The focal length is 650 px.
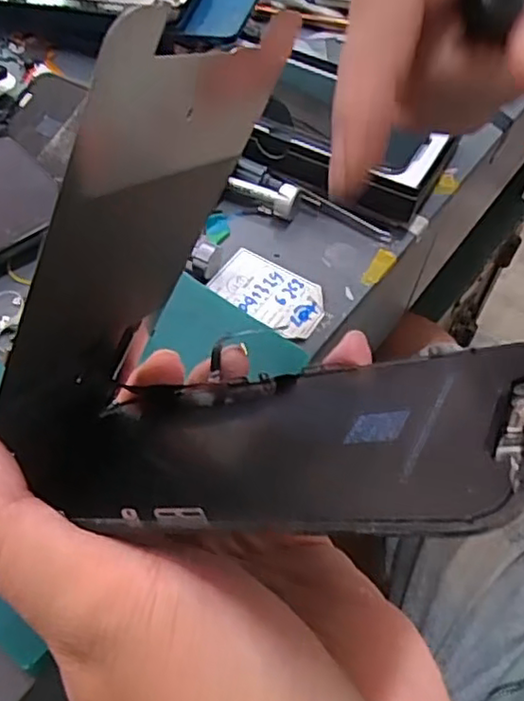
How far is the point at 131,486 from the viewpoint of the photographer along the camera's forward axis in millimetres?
204

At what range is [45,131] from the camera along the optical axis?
38.3cm

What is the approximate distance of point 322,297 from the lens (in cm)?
33.5

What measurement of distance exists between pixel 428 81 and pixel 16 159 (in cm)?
25.1

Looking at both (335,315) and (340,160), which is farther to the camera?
(335,315)

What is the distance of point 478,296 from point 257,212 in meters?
0.76

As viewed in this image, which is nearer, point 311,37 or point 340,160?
point 340,160

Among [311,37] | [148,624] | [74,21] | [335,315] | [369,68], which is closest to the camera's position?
[148,624]

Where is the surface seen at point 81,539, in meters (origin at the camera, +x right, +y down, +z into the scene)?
(-0.040, 0.042, 0.143)

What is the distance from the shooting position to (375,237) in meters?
0.36

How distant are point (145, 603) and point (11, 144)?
30.9cm

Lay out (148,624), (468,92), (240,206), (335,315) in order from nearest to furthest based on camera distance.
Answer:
1. (148,624)
2. (468,92)
3. (335,315)
4. (240,206)

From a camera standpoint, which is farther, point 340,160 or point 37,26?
point 37,26

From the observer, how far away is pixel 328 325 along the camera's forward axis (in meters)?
0.33

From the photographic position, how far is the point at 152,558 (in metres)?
0.14

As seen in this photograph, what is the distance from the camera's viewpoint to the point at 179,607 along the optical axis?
0.440 ft

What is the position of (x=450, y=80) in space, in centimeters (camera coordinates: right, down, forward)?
(5.4, -7.7, 18.8)

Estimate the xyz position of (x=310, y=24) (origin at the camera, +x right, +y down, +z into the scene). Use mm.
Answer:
(37, -250, 495)

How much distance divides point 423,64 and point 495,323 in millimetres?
1195

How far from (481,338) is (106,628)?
1.24m

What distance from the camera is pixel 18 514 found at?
143mm

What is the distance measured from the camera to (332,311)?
332 mm

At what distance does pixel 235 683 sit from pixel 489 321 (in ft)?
4.21
